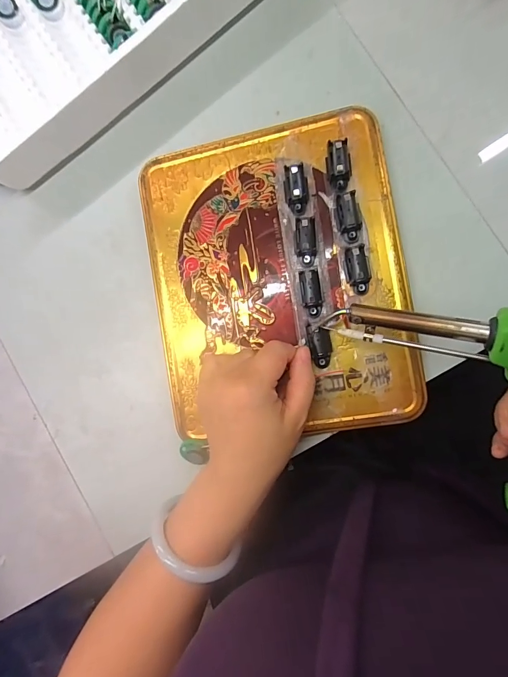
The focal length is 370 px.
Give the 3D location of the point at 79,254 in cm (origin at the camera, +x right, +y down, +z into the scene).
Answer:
(-15.7, -7.6, 33.4)

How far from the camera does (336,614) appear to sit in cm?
17.4

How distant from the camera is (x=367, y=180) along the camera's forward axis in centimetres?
27.7

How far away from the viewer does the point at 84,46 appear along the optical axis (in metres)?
0.29

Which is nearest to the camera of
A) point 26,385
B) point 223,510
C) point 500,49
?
point 223,510

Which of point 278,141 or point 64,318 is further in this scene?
point 64,318

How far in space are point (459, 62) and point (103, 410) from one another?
39.9cm

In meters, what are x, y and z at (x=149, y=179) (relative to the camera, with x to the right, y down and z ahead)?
(-0.086, -0.131, 0.306)

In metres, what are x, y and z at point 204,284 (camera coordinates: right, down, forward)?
(-0.040, -0.043, 0.297)

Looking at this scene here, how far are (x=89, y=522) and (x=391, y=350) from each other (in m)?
0.30

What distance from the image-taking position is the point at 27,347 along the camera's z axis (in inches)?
13.29

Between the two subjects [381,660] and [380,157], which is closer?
[381,660]

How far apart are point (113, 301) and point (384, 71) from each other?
0.29 m

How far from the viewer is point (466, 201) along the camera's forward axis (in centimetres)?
27.7

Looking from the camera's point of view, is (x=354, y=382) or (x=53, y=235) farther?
(x=53, y=235)

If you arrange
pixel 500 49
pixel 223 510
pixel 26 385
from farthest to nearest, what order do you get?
pixel 26 385, pixel 500 49, pixel 223 510

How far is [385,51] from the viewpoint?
0.29 meters

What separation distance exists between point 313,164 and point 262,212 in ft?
0.17

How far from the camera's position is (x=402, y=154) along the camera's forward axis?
286 millimetres

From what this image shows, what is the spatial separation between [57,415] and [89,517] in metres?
0.09

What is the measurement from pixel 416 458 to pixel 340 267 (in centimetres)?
19.5

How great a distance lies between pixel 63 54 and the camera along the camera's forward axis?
301 mm

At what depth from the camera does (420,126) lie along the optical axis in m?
0.28
